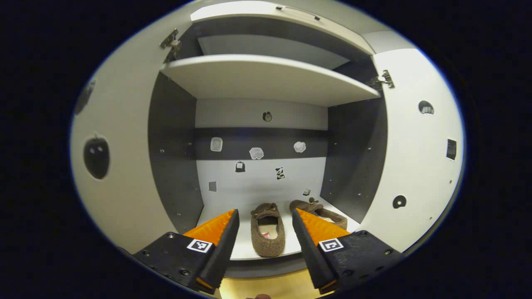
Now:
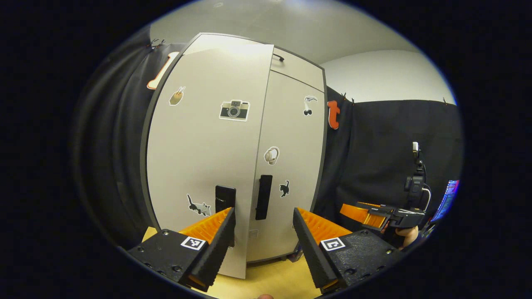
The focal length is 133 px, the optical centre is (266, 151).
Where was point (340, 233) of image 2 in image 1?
on the gripper
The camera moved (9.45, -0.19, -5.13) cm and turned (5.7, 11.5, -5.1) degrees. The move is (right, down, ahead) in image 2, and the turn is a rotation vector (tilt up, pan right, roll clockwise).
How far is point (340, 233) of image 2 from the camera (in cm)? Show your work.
Match in image 1: it moves with the camera, so can't triangulate
Depth ≈ 7.9 cm
